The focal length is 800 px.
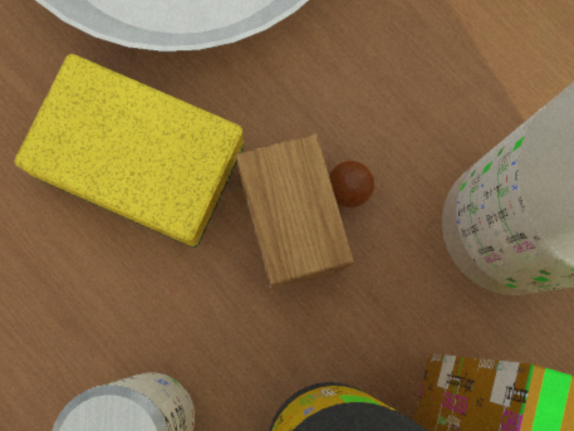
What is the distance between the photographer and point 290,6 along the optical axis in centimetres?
48.0

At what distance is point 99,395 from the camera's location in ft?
1.161

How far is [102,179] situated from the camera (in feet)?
1.522

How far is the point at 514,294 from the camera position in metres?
0.495

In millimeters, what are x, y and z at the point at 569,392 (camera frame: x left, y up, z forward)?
(-105, -66, 300)

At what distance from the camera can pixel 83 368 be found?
486 millimetres

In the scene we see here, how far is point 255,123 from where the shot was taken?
0.512 meters

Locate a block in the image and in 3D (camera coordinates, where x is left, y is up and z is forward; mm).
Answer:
(294, 211), at (-4, 2, 453)

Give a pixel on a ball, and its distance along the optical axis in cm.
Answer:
(352,184), 47.8 cm

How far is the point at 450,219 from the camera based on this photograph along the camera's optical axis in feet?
1.580

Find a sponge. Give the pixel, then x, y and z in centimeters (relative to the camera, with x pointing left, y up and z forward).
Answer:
(131, 150), at (9.1, 3.8, 46.7)

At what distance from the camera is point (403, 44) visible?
20.54 inches

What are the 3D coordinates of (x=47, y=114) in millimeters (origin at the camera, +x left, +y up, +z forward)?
(141, 59, 469)

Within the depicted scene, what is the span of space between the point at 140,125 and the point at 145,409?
0.182 meters

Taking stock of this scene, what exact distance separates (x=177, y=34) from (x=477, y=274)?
23.9cm

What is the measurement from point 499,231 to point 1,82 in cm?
32.4
